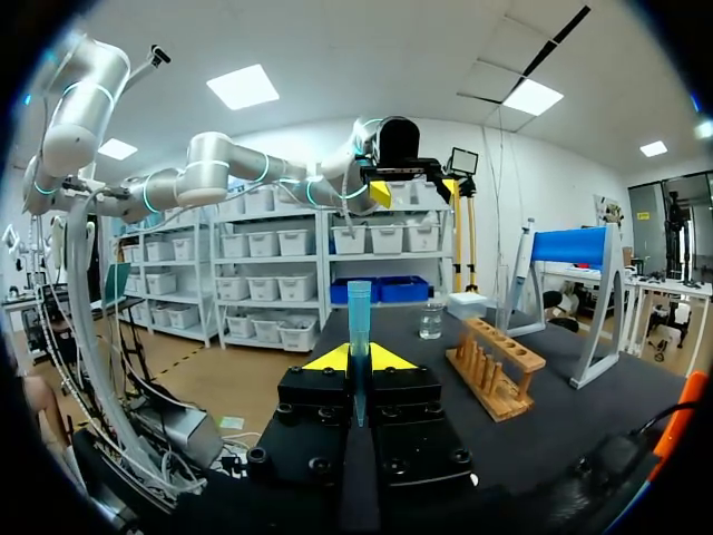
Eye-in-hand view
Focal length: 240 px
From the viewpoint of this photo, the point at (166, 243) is 222.6 centimetres away.
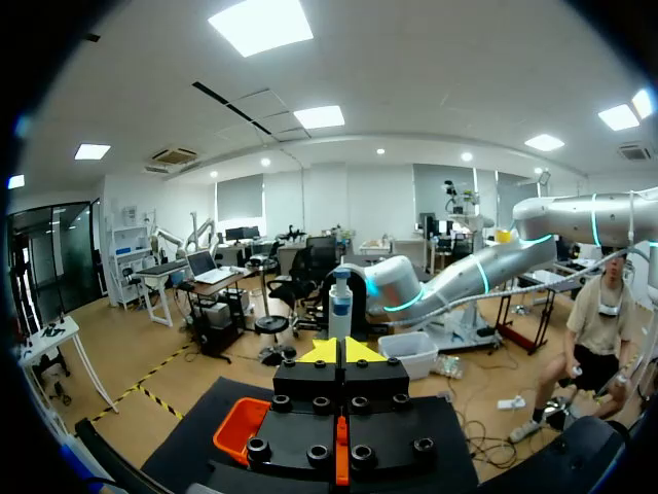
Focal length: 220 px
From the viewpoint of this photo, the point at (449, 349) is 167.0 centimetres away.
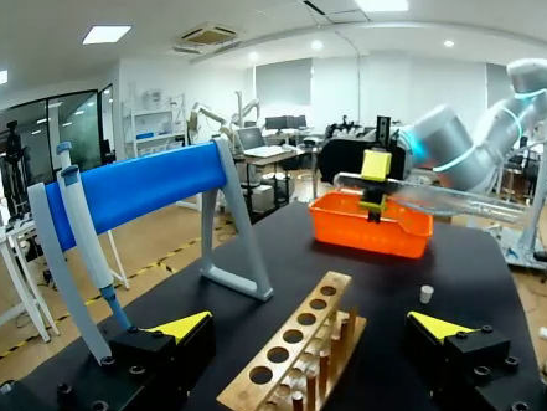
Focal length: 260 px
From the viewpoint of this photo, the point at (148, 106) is 417.6 centimetres away.
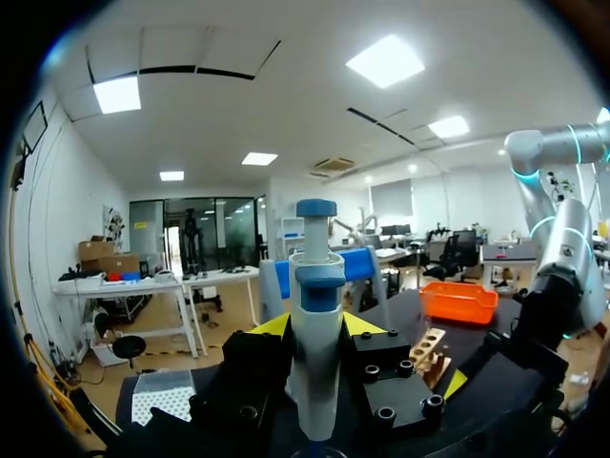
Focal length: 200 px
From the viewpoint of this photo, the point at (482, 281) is 267.4 centimetres away.
